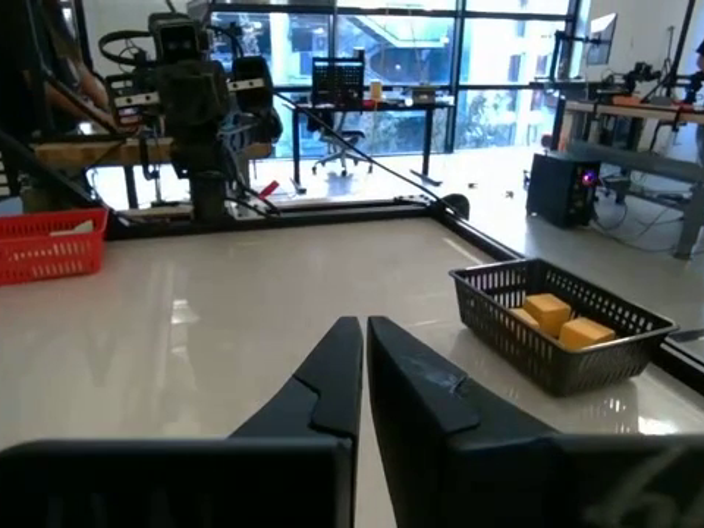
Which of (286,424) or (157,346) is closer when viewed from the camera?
(286,424)

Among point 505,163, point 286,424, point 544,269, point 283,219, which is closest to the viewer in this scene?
point 286,424

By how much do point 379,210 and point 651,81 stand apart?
11.479 feet

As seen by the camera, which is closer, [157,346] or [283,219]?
[157,346]

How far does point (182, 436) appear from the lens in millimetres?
319

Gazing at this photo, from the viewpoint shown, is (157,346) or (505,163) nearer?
(157,346)

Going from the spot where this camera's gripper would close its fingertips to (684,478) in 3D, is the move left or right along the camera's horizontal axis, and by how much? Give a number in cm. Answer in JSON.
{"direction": "right", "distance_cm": 2.0}

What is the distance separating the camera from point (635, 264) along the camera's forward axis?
276.4 centimetres

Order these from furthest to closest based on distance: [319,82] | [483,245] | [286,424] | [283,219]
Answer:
[319,82] → [283,219] → [483,245] → [286,424]

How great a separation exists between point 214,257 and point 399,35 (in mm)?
4121

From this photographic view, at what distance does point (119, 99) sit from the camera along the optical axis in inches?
19.50

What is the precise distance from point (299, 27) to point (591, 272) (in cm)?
297.9

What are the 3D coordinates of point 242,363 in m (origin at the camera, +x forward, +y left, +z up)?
(0.401, 0.093, -0.084)

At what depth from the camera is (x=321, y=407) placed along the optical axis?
6.5 cm

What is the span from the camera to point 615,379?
373 millimetres

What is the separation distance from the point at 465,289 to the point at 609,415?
14.8 centimetres

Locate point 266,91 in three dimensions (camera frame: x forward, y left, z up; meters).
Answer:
(0.567, 0.104, 0.208)

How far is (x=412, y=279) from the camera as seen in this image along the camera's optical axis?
56.9 cm

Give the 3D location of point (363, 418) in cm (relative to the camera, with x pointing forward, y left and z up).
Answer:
(33.9, -0.7, -11.0)

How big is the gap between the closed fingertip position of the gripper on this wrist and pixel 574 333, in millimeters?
336

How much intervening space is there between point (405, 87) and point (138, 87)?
398.3cm

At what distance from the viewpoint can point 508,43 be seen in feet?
14.467

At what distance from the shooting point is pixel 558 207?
3.384 m

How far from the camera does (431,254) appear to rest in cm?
64.1

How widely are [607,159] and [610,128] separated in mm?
321

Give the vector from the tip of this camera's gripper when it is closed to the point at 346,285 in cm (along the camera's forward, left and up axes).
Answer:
(43.8, 1.2, -0.7)

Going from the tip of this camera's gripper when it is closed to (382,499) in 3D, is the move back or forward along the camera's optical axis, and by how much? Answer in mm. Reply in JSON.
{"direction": "forward", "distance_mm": 168}
